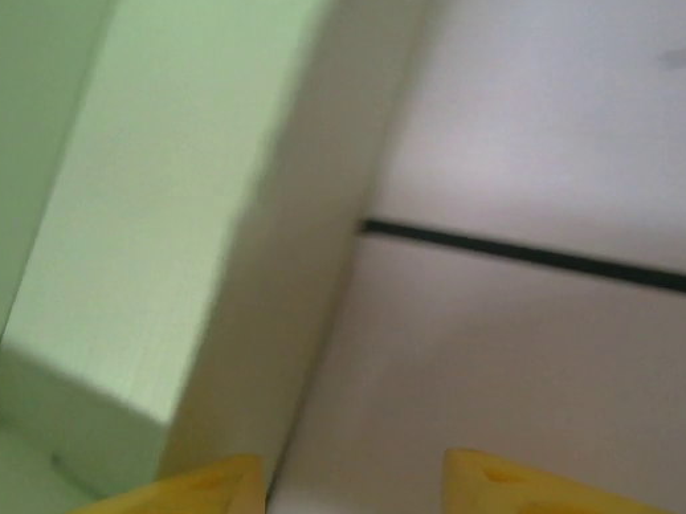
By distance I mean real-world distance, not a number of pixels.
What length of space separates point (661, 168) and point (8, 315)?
174 millimetres

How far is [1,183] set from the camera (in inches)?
5.79

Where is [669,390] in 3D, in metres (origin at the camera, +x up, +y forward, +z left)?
(-0.023, 0.090, -0.057)

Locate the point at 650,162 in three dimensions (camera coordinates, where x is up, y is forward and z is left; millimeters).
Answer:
(18, 98, -57)

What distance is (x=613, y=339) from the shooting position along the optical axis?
0.095 meters

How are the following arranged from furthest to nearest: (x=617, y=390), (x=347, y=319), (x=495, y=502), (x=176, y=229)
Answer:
(x=176, y=229)
(x=347, y=319)
(x=617, y=390)
(x=495, y=502)

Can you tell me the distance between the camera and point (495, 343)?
10.3 centimetres

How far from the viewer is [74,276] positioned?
14.9 cm

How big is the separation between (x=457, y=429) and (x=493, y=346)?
0.059 ft

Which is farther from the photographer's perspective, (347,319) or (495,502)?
(347,319)

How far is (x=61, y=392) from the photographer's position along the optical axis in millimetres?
142

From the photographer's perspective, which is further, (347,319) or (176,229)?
(176,229)

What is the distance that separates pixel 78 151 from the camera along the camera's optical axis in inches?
6.15

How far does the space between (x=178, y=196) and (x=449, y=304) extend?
77mm

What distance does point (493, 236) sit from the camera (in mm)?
106

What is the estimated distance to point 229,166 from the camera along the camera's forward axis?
0.439 ft

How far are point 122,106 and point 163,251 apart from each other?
0.047 m

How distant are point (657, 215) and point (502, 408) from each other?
0.046 m

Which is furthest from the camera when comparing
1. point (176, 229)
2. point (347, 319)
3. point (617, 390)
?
point (176, 229)

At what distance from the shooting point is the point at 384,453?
107 mm

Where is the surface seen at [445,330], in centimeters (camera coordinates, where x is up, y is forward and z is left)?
(-1.5, 10.7, -2.1)

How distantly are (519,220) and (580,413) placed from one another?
3.9 cm

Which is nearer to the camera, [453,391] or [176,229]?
[453,391]
